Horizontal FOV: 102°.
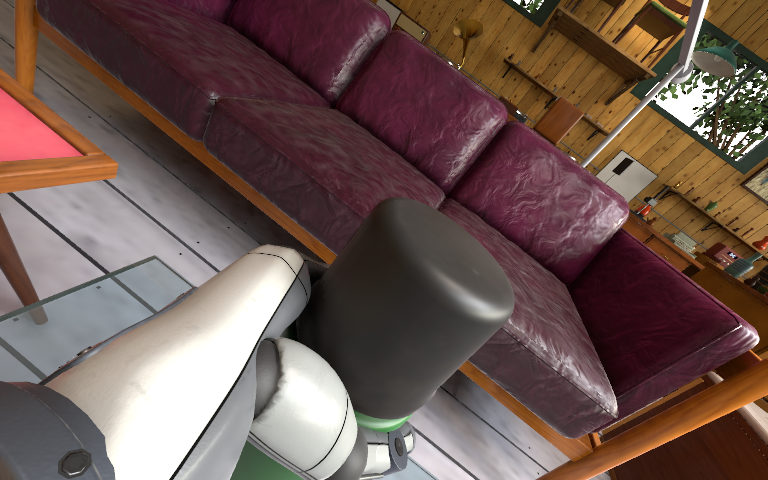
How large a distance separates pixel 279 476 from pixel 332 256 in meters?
0.671

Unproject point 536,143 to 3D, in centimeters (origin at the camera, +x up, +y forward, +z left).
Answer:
(34.1, 111.3, -53.9)

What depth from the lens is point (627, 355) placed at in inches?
29.46

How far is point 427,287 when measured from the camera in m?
0.098

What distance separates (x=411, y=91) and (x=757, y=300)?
2.614 m

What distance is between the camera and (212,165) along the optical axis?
839 millimetres

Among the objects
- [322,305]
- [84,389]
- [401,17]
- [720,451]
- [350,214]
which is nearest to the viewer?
[84,389]

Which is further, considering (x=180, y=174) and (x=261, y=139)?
(x=180, y=174)

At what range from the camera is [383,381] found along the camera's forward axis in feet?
0.374

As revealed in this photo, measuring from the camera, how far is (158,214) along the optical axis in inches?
36.10

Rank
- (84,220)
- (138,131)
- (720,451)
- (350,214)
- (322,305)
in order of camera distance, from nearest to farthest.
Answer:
(322,305) → (350,214) → (84,220) → (720,451) → (138,131)

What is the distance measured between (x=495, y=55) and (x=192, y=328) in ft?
16.060

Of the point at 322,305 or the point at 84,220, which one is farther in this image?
the point at 84,220

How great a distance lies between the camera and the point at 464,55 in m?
3.945

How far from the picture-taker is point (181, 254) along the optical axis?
2.813 feet

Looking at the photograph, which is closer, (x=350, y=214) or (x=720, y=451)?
(x=350, y=214)

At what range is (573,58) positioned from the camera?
3.842 m

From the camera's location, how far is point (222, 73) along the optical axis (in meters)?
0.789

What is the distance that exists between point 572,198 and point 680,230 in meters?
4.355

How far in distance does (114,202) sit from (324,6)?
952 millimetres

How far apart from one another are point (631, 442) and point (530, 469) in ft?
1.315

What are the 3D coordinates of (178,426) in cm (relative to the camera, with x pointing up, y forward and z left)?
(-3.6, 6.2, 4.0)

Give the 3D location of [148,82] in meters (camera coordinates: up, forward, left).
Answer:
(0.376, 0.753, 0.563)
